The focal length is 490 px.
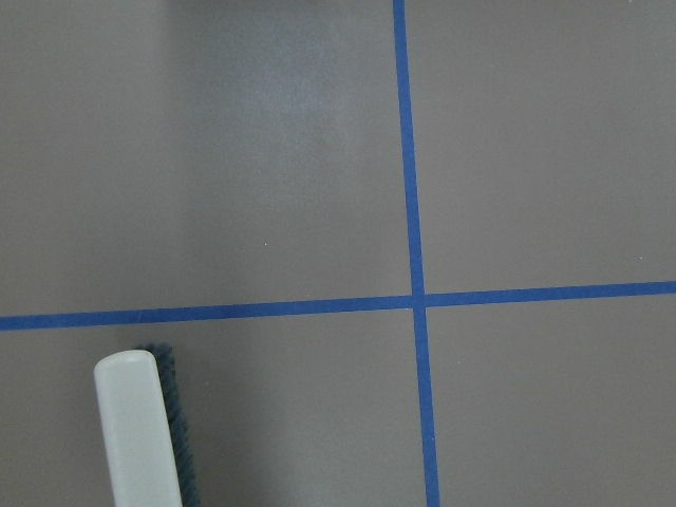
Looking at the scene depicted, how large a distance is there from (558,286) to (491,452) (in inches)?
5.40

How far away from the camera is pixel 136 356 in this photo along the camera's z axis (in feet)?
0.99

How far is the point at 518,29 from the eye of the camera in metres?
0.41

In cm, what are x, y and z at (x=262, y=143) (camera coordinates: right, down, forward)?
(-6.0, -8.4, 37.8)

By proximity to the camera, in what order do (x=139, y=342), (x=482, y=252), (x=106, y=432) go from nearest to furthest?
(x=106, y=432) → (x=139, y=342) → (x=482, y=252)

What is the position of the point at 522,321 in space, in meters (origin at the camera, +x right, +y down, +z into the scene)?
(0.142, 0.054, 0.378)

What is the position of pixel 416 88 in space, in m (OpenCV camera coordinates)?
(0.062, -0.132, 0.393)

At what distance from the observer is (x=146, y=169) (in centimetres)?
36.9

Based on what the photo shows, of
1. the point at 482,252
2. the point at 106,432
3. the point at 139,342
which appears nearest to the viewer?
the point at 106,432

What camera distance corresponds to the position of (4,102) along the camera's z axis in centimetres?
36.7

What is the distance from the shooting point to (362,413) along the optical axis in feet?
1.19

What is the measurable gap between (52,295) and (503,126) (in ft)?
1.21

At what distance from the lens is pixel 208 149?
375 mm

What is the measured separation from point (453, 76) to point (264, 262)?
21.4 cm

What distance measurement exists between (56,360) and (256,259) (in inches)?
6.25

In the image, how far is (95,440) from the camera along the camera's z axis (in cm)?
34.5

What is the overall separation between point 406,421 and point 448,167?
199 millimetres

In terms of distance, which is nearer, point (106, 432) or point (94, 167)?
point (106, 432)

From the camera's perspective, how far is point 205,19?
38.6 cm

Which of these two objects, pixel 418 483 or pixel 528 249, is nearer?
pixel 418 483

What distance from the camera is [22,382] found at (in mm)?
346

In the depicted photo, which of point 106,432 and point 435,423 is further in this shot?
point 435,423

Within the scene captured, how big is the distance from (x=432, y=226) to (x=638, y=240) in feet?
0.55
